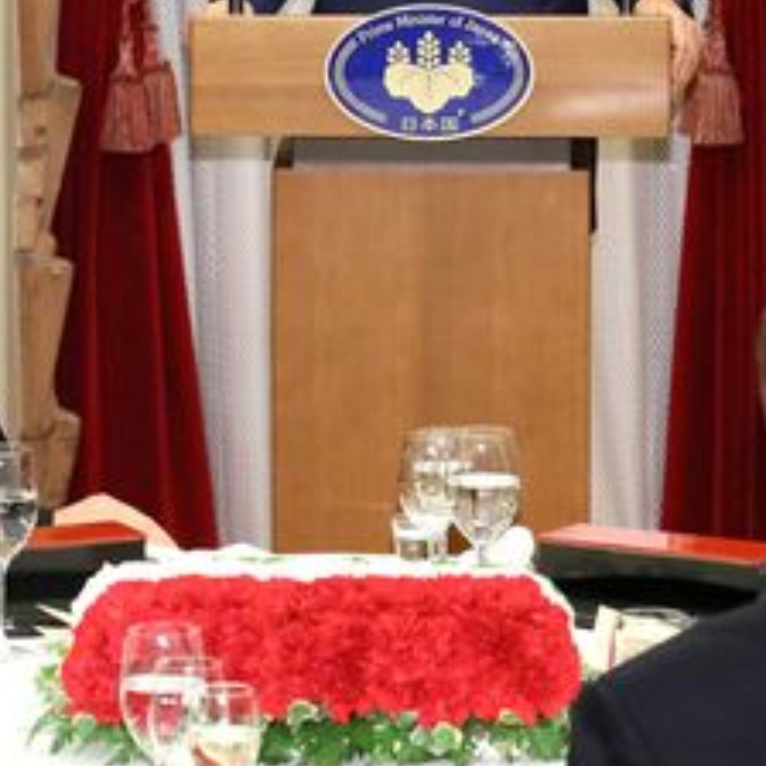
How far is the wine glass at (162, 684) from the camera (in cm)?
475.8
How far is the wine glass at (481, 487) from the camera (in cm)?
639.5
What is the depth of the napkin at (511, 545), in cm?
666.4
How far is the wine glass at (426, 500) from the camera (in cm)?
642.2
